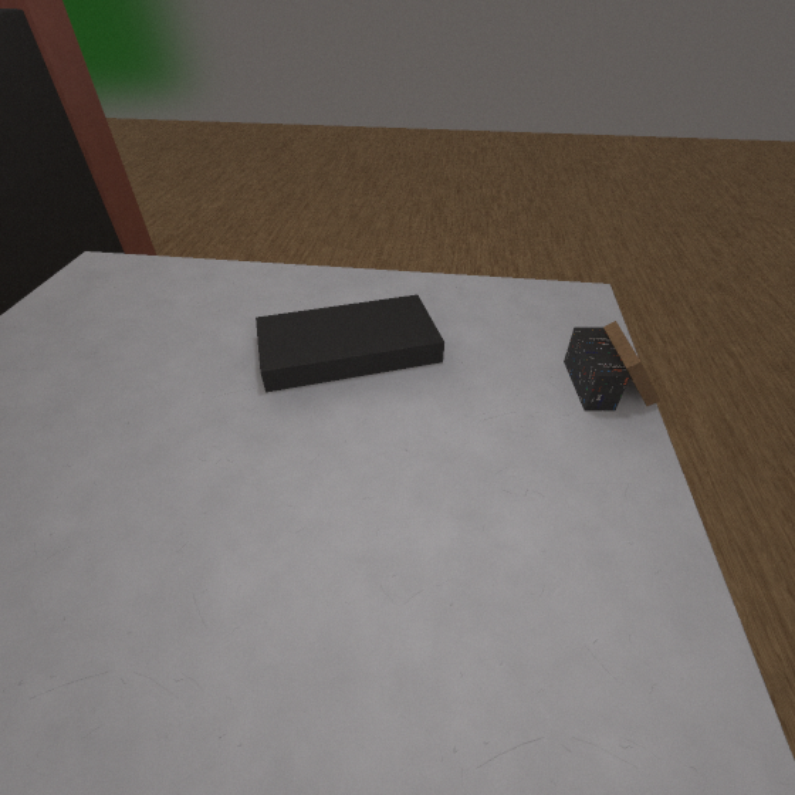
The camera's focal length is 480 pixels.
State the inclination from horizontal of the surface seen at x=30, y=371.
0°
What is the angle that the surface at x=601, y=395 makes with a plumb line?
0°
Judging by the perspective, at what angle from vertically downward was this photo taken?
47°
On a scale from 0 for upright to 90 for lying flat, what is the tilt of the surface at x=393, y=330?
90°
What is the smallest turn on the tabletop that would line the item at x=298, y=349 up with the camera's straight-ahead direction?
75°
